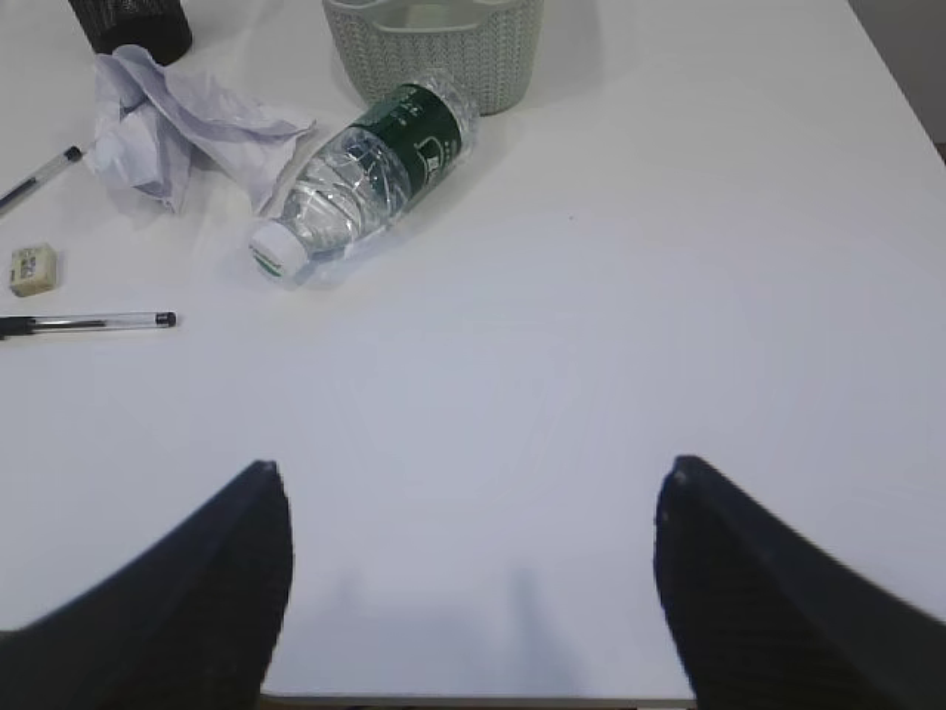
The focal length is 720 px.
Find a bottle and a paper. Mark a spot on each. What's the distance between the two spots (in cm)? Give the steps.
Bottle: pixel (386, 161), depth ≈ 43.6 cm
Paper: pixel (158, 114), depth ≈ 47.4 cm
Gap across the image ≈ 15.6 cm
Depth gap = 47.4 - 43.6 = 3.8 cm
Straight-line distance = √(gap across the image² + depth gap²) = √(15.6² + 3.8²) = 16.1 cm
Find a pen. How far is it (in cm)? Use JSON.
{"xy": [120, 321], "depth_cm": 43.1}
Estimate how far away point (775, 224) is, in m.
0.451
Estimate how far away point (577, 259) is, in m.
0.443
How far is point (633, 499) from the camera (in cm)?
34.6
